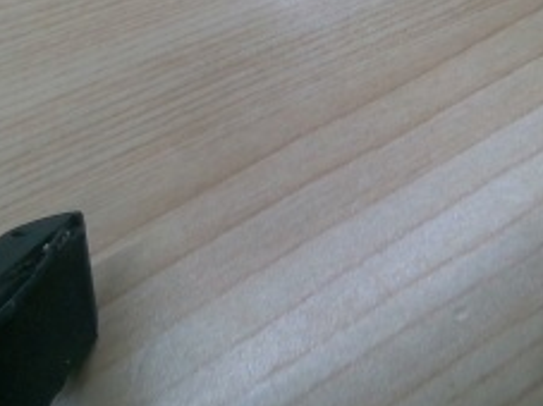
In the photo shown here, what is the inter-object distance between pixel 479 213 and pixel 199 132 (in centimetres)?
6.5

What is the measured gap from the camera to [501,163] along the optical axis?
0.115 metres

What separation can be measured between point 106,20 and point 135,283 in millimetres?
72

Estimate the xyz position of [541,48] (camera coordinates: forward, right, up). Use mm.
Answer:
(129, 69, 39)

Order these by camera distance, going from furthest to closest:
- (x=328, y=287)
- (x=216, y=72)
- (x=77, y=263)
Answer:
(x=216, y=72) > (x=328, y=287) > (x=77, y=263)

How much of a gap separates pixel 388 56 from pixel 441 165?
3.3 centimetres

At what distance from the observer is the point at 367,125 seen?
121mm

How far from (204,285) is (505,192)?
2.67 inches

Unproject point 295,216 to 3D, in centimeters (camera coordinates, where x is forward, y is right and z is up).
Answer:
(11.1, 0.5, -0.3)

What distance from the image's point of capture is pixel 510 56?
128mm

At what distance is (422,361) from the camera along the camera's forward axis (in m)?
0.097

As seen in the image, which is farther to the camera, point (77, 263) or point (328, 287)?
point (328, 287)

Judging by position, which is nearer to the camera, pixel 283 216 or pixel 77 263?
pixel 77 263

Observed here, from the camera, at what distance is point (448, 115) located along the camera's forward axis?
121mm

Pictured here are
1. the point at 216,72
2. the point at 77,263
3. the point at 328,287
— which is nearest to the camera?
the point at 77,263

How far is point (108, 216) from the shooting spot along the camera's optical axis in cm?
11.3

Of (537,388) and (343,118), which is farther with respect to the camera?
(343,118)

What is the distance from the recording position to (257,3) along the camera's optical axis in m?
0.137

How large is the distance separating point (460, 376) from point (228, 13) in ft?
0.337

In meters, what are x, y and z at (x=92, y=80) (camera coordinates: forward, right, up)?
(0.128, -0.043, 0.030)

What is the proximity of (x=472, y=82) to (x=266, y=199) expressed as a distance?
59 mm

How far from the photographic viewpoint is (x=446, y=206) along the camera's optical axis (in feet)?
0.365

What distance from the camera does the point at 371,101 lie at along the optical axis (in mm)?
123
